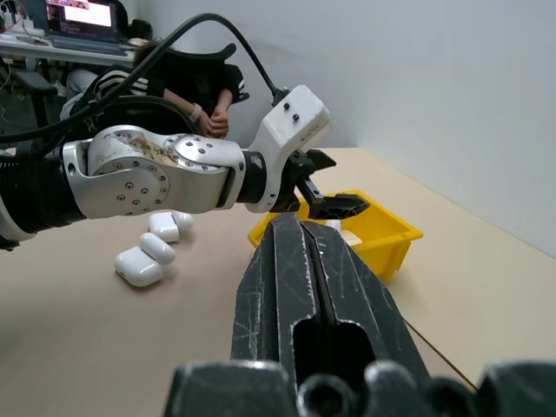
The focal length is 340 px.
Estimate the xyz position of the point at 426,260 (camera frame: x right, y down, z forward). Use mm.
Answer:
(214, 78, 481)

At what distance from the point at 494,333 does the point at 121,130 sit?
0.422m

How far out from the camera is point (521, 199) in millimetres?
592

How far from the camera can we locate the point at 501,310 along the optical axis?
1.346ft

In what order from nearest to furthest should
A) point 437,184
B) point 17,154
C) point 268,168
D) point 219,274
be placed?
point 17,154 → point 268,168 → point 219,274 → point 437,184

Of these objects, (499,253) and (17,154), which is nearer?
(17,154)

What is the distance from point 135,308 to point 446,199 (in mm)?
631

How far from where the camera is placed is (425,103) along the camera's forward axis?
0.736m

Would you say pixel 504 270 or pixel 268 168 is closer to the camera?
pixel 268 168

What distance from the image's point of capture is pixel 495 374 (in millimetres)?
43

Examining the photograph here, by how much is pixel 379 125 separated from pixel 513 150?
0.310 meters

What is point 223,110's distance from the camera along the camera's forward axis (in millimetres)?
944

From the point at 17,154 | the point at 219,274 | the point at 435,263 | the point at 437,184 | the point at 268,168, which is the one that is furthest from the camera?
the point at 437,184

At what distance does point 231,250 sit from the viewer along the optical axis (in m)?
0.428

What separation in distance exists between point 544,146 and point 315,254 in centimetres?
66.4

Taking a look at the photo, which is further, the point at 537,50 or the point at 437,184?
the point at 437,184

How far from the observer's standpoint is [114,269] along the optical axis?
0.360m

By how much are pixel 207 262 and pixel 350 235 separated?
0.194m

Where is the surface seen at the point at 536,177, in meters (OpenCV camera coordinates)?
(0.441, -0.045, 0.572)

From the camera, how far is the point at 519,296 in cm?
44.2

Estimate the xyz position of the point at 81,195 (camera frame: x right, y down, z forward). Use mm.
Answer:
(-134, -7, 237)

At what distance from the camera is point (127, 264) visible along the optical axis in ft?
1.130
